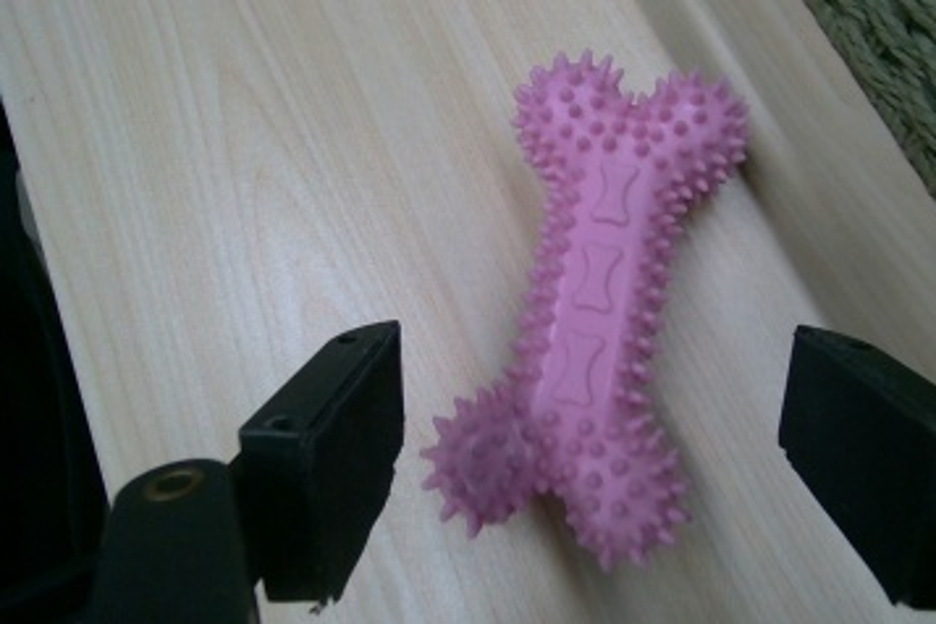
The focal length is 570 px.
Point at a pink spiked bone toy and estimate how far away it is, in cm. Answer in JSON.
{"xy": [633, 156], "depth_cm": 13.6}
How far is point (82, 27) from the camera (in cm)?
18.7
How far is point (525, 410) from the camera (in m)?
0.12
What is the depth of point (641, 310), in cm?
12.7
